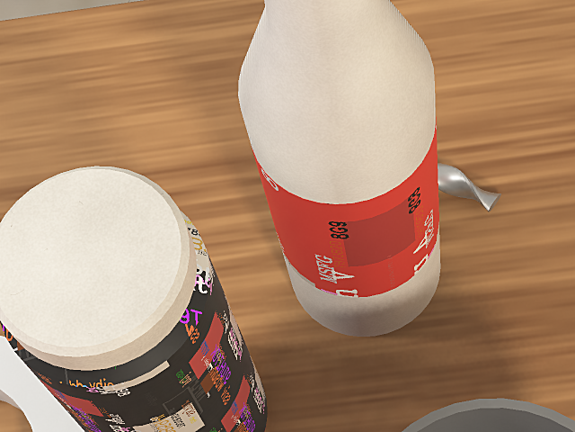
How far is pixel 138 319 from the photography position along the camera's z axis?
1.150ft

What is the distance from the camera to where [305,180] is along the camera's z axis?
391mm

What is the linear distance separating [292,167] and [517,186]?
0.165 m

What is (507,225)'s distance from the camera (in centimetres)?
51.7

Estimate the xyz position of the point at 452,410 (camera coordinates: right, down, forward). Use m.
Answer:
(0.050, 0.059, 0.393)

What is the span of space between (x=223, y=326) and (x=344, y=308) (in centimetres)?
9.1

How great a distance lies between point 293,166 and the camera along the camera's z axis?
0.385 meters

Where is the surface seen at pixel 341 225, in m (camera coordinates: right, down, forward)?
(0.017, 0.003, 0.415)

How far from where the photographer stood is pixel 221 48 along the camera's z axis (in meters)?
0.571

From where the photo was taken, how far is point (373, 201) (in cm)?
40.2

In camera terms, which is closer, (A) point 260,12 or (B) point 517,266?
(B) point 517,266

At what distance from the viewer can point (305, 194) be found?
401 mm

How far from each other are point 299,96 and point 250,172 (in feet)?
0.588

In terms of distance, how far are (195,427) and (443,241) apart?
0.484 ft

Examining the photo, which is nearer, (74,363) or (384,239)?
(74,363)

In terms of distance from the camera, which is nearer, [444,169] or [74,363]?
[74,363]

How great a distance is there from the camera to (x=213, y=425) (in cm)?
42.6

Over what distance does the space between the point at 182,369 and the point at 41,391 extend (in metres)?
0.123

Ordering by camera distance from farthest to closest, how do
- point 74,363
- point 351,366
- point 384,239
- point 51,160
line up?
point 51,160
point 351,366
point 384,239
point 74,363

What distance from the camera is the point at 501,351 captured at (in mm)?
494

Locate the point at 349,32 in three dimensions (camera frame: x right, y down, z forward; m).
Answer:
(0.017, -0.049, 0.346)

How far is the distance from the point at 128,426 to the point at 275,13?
137 millimetres

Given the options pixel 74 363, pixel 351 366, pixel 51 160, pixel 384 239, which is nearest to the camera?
pixel 74 363
